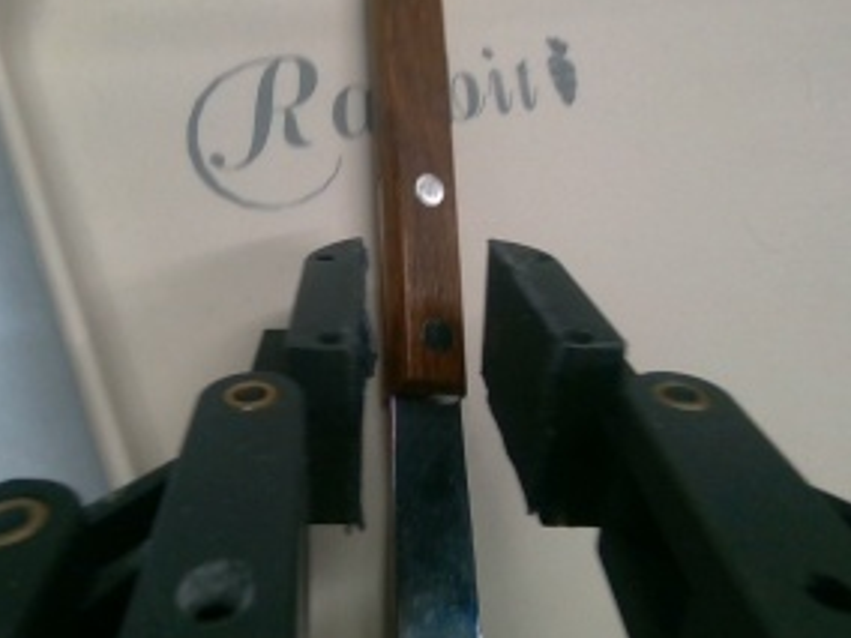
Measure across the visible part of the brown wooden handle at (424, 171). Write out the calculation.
True size ≈ 1.3 cm
Edges: (380, 174), (452, 170)
Size in the image = sqrt((452 - 380)^2 + (174 - 170)^2) = 72 px
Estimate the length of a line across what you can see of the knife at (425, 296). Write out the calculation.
True size ≈ 1.3 cm
Edges: (381, 299), (458, 294)
Size in the image = sqrt((458 - 381)^2 + (299 - 294)^2) = 77 px
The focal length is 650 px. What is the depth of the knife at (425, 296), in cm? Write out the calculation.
Depth = focal length * true size / size in the image = 650 * 1.3 / 77 = 11.0 cm
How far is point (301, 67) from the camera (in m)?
0.13
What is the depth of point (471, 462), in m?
0.11
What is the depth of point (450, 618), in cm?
8.9
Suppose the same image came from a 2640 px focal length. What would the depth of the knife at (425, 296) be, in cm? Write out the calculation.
Depth = focal length * true size / size in the image = 2640 * 1.3 / 77 = 44.6 cm
